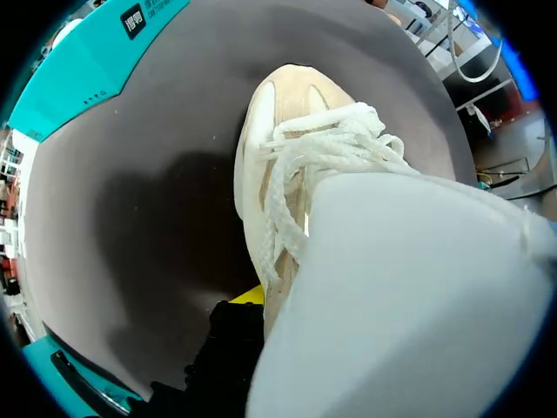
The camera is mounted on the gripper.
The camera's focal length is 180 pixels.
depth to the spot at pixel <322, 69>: 168 millimetres
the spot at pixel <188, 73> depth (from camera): 147 millimetres
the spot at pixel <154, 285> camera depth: 126 millimetres
